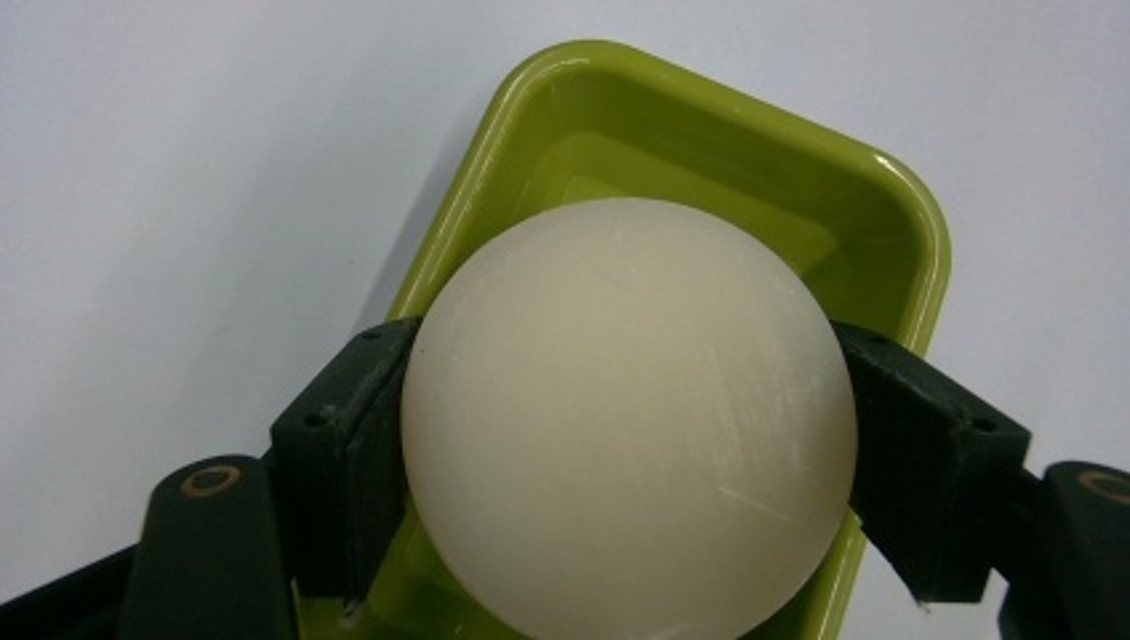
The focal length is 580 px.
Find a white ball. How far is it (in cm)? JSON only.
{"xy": [630, 409], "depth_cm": 7.2}
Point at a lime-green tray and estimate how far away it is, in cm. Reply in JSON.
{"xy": [606, 126], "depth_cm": 12.4}
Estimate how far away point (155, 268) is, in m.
0.13
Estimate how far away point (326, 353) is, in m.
0.13
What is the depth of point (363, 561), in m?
0.07
